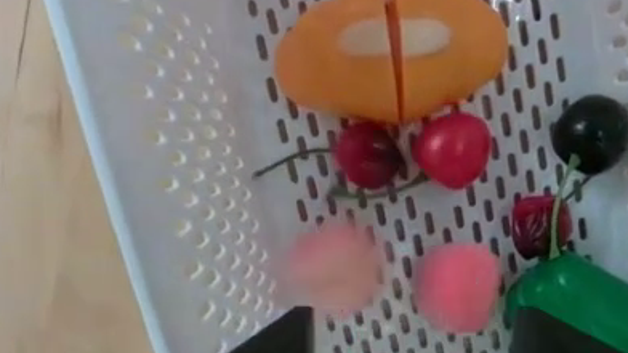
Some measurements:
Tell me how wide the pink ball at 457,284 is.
Maybe 1.1 inches.
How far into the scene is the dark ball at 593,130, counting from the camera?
Close to 6.5 inches.
